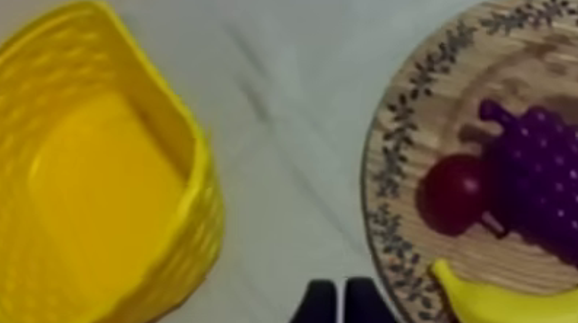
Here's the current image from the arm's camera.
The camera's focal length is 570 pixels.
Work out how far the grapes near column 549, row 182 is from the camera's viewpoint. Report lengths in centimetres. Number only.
33.5
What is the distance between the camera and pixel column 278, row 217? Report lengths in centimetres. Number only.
42.0
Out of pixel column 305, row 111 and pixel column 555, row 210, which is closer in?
pixel column 555, row 210
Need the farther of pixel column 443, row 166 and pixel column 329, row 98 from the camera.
pixel column 329, row 98
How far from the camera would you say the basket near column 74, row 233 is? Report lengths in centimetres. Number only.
45.0
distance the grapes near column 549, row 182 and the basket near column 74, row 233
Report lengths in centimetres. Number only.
37.0
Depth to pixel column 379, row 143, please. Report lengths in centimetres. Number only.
41.2
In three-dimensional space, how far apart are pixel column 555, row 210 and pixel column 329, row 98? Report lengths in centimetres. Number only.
19.5
